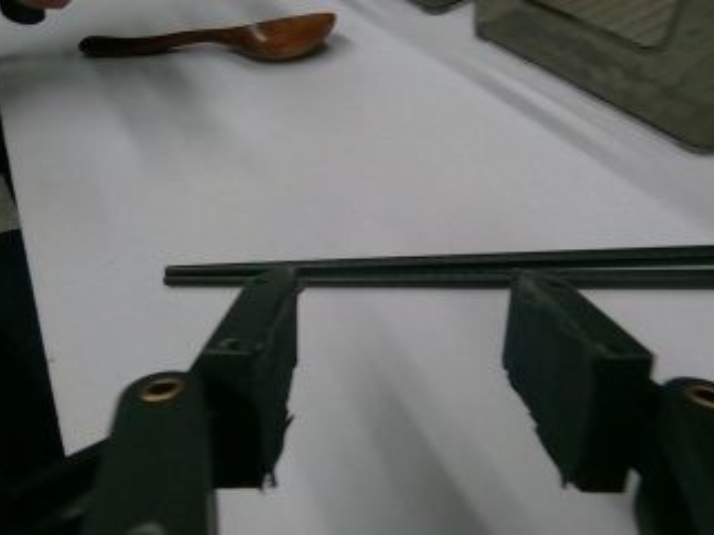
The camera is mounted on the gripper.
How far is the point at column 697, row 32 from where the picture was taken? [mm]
Maybe 177 mm.
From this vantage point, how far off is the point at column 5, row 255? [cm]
The point at column 5, row 255 sits about 33.3 cm away.
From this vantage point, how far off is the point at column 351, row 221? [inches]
Around 8.1 in.
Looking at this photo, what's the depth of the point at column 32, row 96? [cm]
About 31.3 cm from the camera.
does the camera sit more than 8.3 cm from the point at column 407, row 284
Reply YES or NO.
YES
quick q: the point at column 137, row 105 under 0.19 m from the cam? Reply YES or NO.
NO
